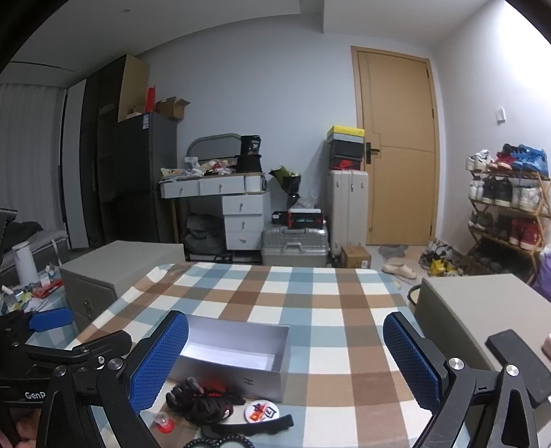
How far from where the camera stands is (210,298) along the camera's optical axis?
1.711 ft

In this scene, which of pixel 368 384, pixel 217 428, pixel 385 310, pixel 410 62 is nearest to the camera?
pixel 217 428

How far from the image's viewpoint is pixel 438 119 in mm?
1842

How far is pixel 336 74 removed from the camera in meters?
1.941

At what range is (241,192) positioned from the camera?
184.7cm

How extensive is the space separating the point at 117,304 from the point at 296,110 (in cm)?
215.6

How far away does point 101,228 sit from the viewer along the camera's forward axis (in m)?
2.185

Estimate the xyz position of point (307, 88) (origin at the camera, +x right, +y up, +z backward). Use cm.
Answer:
(29.2, 134.4, -201.8)

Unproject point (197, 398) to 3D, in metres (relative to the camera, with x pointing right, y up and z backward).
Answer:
(-0.098, -0.206, -0.212)

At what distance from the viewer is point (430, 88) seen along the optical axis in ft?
5.864

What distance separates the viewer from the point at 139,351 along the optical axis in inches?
2.74

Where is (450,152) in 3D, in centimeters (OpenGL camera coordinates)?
(175.1, 77.5, -180.3)

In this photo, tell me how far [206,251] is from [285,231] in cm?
84.3

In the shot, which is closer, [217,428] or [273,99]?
[217,428]

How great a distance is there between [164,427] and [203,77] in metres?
2.774

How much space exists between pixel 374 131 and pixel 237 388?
2334 millimetres

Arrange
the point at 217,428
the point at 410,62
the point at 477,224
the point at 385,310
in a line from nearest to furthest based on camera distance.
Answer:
the point at 217,428, the point at 385,310, the point at 477,224, the point at 410,62

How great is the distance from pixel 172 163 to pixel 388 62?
8.232ft

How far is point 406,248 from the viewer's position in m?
2.109

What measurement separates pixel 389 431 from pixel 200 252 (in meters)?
2.046

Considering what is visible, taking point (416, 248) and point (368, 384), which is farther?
point (416, 248)

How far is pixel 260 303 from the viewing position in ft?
1.639

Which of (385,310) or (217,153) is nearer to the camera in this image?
(385,310)
